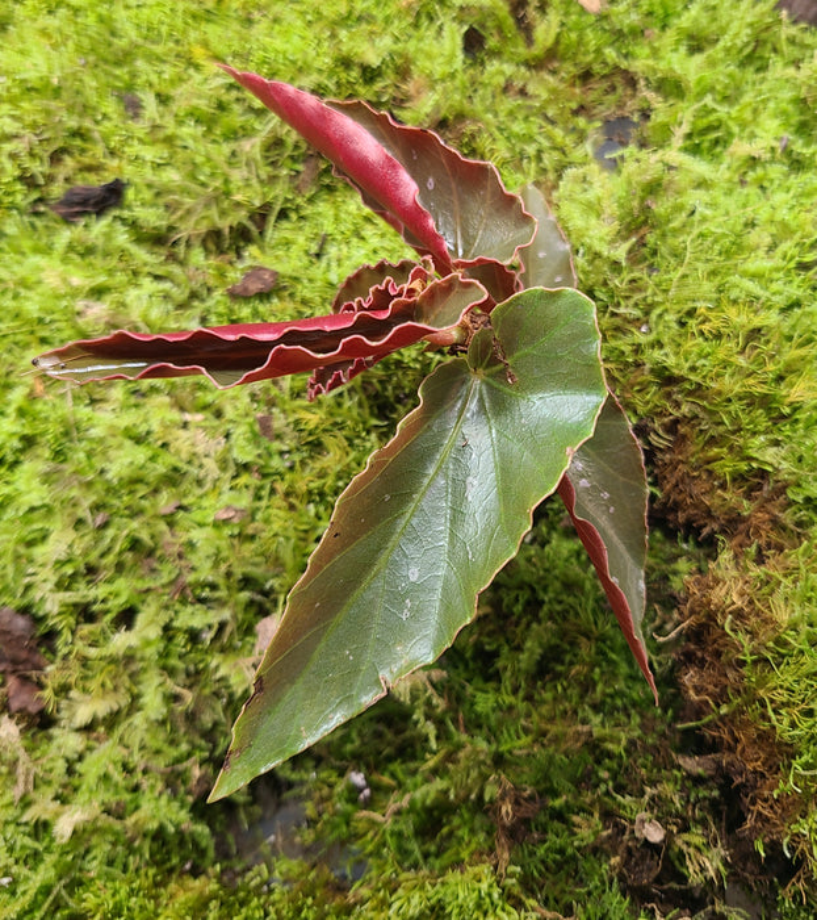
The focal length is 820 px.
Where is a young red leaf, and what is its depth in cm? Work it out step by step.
Position in the image: (271, 342)
Edge pixels: (42, 369), (484, 299)
Size in the image = √((484 - 42)² + (369 - 299)²) = 448 px
Actual size ≈ 7.8 cm
Distance from the camera = focal length · actual size / size in the image = 820 · 7.8 / 448 = 14.3 cm
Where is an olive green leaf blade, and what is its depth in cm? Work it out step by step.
Position in the image: (424, 526)
Edge pixels: (227, 794), (590, 301)
Size in the image = √((590 - 227)² + (794 - 301)²) = 612 px
Actual size ≈ 11.1 cm
Distance from the camera = focal length · actual size / size in the image = 820 · 11.1 / 612 = 14.9 cm
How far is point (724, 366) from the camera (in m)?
0.20
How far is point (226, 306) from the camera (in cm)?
22.7
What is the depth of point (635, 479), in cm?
17.5
